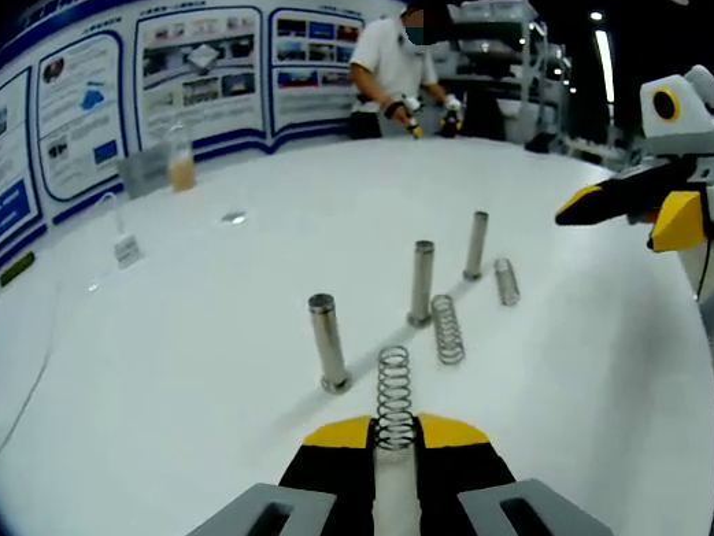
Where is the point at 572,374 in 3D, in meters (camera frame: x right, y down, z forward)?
(0.132, 0.066, 0.135)

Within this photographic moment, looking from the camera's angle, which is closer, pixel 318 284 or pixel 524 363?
pixel 524 363

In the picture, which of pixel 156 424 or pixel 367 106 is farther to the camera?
pixel 367 106

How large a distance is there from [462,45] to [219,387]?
13.232 feet

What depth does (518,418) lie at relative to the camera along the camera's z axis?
119 millimetres

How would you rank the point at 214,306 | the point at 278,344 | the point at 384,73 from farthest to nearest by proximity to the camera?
the point at 384,73 > the point at 214,306 > the point at 278,344

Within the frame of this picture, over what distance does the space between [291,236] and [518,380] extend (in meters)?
0.28

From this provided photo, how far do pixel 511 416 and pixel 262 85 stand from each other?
2.38 metres

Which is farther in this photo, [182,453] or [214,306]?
[214,306]

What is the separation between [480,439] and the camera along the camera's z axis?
0.240 ft

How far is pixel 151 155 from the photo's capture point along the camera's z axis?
49.59 inches

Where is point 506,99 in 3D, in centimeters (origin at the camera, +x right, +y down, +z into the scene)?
(182.5, -218.3, 287.8)

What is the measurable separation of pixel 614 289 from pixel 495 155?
873mm

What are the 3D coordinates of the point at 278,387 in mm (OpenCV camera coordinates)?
(-46, 68, 153)

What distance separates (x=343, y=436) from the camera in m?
0.09

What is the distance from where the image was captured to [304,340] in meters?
0.18

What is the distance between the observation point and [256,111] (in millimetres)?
1891

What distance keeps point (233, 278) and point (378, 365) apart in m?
0.17

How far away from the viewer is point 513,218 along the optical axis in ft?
1.17

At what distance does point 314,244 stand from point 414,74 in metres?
1.53

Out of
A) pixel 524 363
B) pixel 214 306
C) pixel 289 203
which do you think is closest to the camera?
pixel 524 363

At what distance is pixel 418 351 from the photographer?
6.72 inches

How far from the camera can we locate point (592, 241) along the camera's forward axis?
29.2 cm
